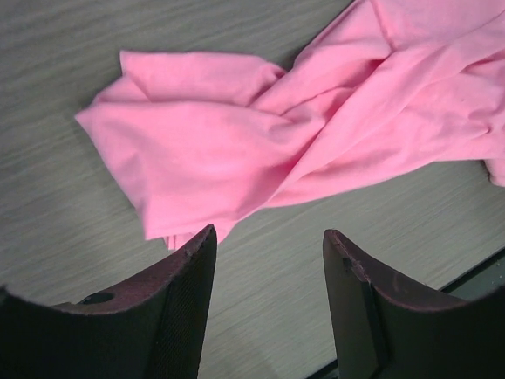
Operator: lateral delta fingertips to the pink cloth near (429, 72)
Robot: right: 6.3 inches
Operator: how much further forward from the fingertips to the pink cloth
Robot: 9.3 inches
